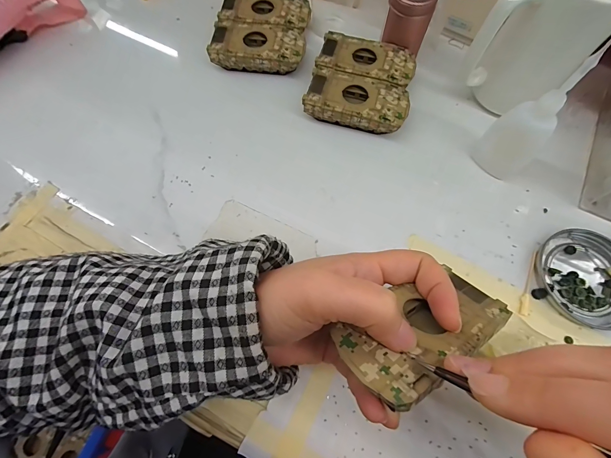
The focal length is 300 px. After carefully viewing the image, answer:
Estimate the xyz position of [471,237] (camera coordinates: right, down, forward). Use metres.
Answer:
(0.144, 0.007, 0.264)

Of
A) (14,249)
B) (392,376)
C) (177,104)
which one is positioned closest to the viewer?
(392,376)

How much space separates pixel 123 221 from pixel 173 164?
69 mm

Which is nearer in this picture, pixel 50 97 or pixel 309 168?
pixel 309 168

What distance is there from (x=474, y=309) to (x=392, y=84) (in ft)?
0.741

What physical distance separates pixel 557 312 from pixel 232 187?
0.288 metres

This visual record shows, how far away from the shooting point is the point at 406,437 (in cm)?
21.0

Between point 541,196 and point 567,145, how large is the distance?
0.069 metres

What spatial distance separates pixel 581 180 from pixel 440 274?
8.91 inches

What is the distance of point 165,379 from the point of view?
14.7cm

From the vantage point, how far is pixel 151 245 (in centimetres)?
26.2

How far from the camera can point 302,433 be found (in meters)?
0.209

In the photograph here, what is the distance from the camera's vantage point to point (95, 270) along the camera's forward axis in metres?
0.183

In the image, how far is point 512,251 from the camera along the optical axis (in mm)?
260

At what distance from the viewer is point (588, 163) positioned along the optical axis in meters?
0.290

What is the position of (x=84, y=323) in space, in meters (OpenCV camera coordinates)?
(-0.117, 0.050, 0.161)

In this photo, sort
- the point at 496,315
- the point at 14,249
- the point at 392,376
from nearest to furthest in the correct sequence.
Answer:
the point at 392,376
the point at 496,315
the point at 14,249

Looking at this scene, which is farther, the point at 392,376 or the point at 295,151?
the point at 295,151

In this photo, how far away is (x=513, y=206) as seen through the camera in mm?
276

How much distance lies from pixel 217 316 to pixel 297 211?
0.146m

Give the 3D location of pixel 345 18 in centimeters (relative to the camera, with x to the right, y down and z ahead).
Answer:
(4.7, -25.1, 36.3)

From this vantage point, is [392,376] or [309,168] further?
[309,168]

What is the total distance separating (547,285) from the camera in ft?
0.800
